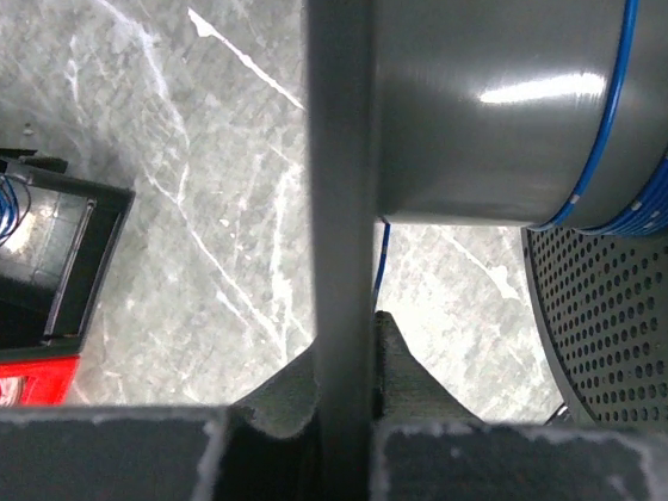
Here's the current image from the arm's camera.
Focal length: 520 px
> Depth of the surface at (x=159, y=107) from the viewer?
A) 3.1 inches
B) 32.1 inches
C) 6.8 inches
D) 14.7 inches
D) 14.7 inches
> From where this photo was taken, how far away is the surface at (x=80, y=389)?
A) 16.0 inches
B) 9.9 inches
C) 6.1 inches
A) 16.0 inches
> So how far away from us is the surface at (x=179, y=92) in this picture?
A) 3.7 inches
B) 7.4 inches
C) 14.7 inches
D) 29.1 inches
C) 14.7 inches
